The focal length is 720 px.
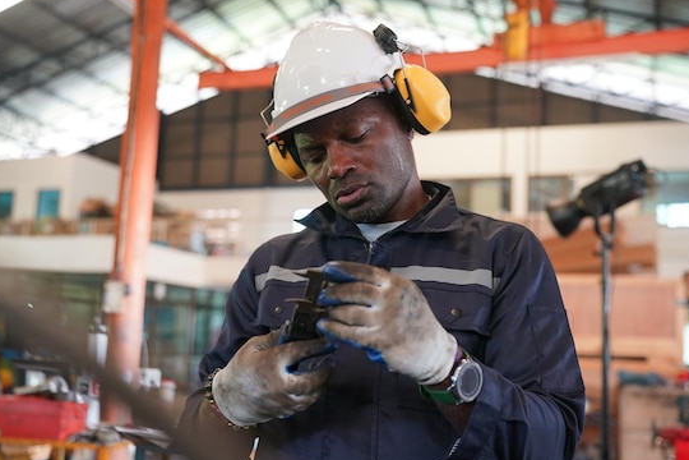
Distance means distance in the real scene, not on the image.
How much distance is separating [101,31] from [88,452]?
1089 cm

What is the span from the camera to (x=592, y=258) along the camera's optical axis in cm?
688

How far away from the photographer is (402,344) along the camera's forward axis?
0.98 meters

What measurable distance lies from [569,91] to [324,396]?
16.9 metres

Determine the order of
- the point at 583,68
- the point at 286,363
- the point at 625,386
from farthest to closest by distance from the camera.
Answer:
the point at 583,68 > the point at 625,386 > the point at 286,363

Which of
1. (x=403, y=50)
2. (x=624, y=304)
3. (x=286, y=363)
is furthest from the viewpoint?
(x=624, y=304)

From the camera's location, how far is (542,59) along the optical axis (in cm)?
886

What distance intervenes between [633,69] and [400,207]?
1478cm

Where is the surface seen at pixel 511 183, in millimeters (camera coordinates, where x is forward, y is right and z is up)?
(13540, 3133, 876)

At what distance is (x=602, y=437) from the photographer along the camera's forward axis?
3.53 meters

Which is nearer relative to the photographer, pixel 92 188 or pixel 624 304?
pixel 624 304

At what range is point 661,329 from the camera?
6.30 metres

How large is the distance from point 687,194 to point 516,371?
14117 mm

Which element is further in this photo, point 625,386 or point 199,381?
point 625,386

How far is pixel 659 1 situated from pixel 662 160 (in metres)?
2.80

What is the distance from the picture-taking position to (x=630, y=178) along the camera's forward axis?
4007 mm

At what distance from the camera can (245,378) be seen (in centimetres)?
114

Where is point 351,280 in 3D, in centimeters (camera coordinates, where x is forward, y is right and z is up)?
(95, 1, -7)

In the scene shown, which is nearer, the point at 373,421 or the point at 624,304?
the point at 373,421

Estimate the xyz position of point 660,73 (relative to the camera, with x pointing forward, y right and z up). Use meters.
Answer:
(14.52, 6.38, 3.16)

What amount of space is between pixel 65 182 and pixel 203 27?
4990 millimetres

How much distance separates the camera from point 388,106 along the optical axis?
4.67 feet

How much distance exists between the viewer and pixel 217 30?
1683cm
